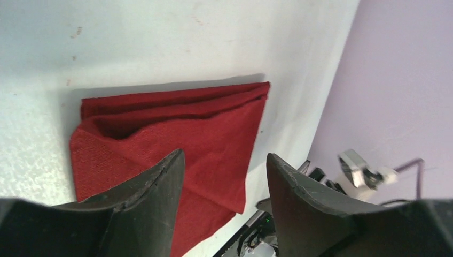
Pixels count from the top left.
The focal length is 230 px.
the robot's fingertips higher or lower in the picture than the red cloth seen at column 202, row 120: lower
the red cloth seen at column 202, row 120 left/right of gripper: left
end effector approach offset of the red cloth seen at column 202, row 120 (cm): 7.6
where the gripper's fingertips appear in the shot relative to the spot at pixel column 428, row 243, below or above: above
